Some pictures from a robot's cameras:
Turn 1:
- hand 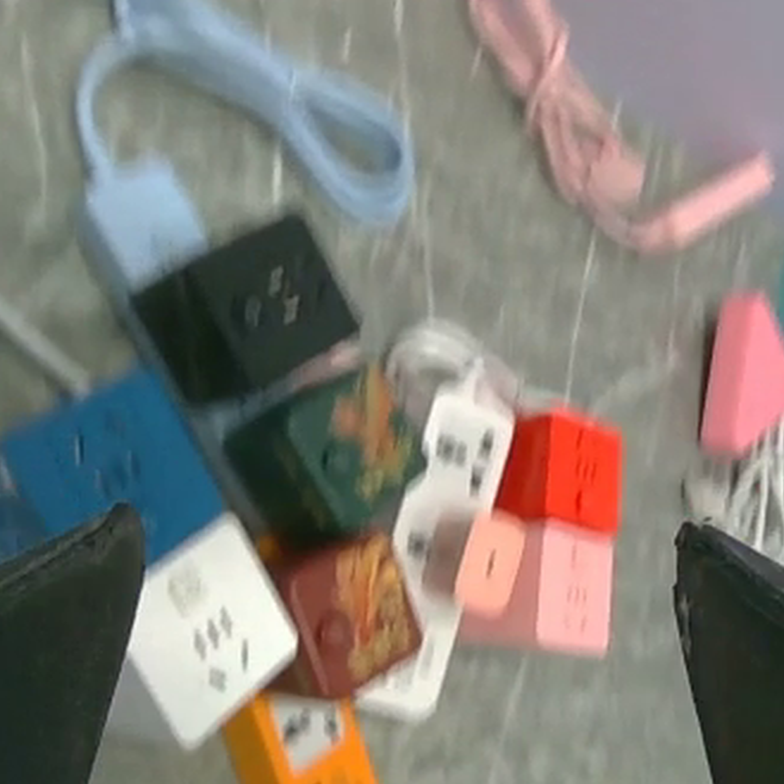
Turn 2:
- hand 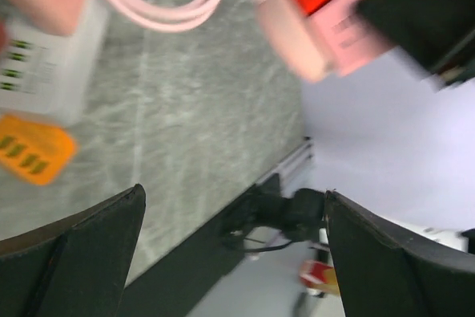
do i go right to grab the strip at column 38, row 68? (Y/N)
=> N
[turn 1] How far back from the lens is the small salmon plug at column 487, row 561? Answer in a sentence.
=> I'd say 418 millimeters.
